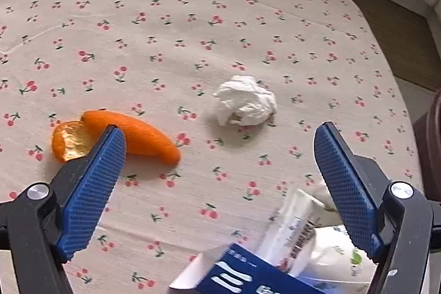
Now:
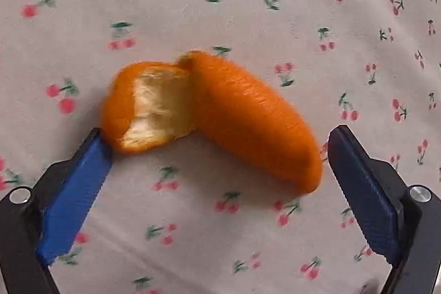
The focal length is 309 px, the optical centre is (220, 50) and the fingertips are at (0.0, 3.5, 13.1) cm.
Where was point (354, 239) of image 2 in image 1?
[234, 186]
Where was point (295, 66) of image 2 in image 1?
[142, 104]
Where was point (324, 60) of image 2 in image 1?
[160, 95]
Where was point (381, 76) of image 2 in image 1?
[207, 89]
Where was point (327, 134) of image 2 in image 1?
[177, 131]
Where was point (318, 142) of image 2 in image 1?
[171, 137]
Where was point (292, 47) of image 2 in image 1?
[138, 95]
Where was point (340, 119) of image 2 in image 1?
[183, 120]
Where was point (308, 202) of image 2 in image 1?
[181, 170]
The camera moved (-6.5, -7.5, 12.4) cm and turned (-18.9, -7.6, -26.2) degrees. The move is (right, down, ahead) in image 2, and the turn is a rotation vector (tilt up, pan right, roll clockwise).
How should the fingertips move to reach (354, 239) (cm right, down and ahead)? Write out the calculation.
Same point in image 1: (234, 186)
Lens distortion: too large to triangulate
Estimated depth: about 14.1 cm
Right of the camera: about 7.7 cm
Down from the camera: about 10.8 cm
From the fingertips = (right, down, depth) - fingertips = (7.7, 10.8, 14.1) - (0.0, 3.5, 13.1) = (7.7, 7.3, 1.0) cm
Would closing now pinch that exact spot? no
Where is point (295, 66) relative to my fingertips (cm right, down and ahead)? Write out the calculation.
Same point in image 1: (142, 104)
Lens distortion: small
Without the rotation = (142, 104) rotated by (18.9, 7.6, 26.2) degrees = (190, -26)
Parallax in x = 190 - 295 = -105 px
Pixels from centre = 190 - 220 = -30 px
Depth = (focal length * move right - pixels from centre * move ahead) / parallax = (309 * (-6.5) - (-30) * 12.4) / (-105) = (-2008.5 - (-372)) / (-105) = -1636.5 / (-105) = 15.6 cm
Right of the camera = (x - centre x) * depth / focal length = (295 - 220) * 15.6 / 309 = 3.8 cm
Down from the camera = (y - centre y) * depth / focal length = (66 - 50) * 15.6 / 309 = 0.8 cm
From the fingertips = (right, down, depth) - fingertips = (3.8, 0.8, 15.6) - (0.0, 3.5, 13.1) = (3.8, -2.7, 2.5) cm
Would closing now pinch that exact spot? no
